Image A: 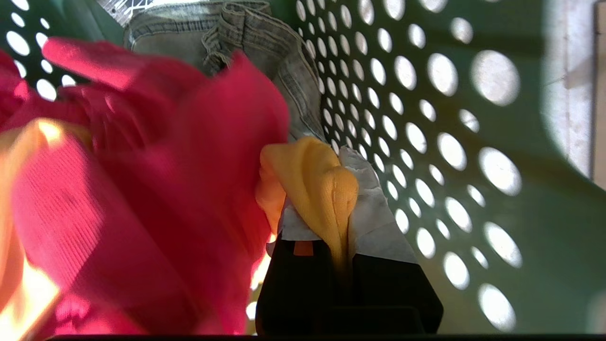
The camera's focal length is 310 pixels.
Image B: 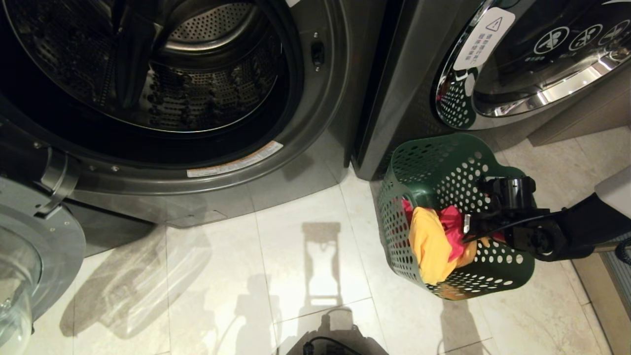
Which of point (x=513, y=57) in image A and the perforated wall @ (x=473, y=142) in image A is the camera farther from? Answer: The perforated wall @ (x=473, y=142) in image A is farther.
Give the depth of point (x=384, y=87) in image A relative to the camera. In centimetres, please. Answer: Depth: 19 cm.
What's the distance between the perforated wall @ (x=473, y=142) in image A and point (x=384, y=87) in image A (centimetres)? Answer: 8 cm or so.
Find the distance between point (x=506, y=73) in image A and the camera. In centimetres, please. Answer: It's about 11 cm away.
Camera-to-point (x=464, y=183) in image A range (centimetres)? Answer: Approximately 15 cm.
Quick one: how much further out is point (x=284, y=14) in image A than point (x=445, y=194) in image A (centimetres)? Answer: 14 cm more distance.
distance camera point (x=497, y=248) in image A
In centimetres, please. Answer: Maybe 14 cm.
